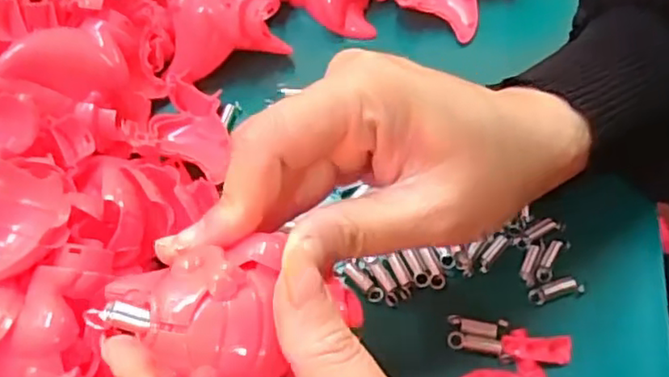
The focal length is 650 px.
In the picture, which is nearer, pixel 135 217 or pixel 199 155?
pixel 135 217

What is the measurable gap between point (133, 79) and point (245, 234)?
20.5 cm

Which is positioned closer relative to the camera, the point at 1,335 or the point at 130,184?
the point at 1,335

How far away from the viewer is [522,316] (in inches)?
11.71

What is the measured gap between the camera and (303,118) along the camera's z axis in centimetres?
19.3

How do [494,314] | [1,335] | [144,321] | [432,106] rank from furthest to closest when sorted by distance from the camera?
[494,314]
[1,335]
[432,106]
[144,321]

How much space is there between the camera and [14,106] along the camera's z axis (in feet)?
1.035

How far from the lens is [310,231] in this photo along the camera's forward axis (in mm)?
194

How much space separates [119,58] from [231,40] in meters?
0.061

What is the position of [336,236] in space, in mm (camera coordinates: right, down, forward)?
(1, 15, 199)

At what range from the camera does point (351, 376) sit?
16.9cm

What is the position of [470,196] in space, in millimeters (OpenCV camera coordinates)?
(44, 3, 211)

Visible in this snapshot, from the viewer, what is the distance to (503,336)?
0.283 m

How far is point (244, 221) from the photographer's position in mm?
193

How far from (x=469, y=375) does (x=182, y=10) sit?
247 millimetres

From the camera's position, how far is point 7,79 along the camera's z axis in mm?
317

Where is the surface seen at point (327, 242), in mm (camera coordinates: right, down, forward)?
(-2, 16, 197)

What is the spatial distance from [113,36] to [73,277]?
152mm

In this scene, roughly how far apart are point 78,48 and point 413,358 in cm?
22.8

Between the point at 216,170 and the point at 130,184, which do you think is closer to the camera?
the point at 130,184

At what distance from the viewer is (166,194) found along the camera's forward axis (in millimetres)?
298

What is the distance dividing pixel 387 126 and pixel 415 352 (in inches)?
4.97

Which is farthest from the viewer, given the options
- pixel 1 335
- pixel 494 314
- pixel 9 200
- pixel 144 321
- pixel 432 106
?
pixel 494 314
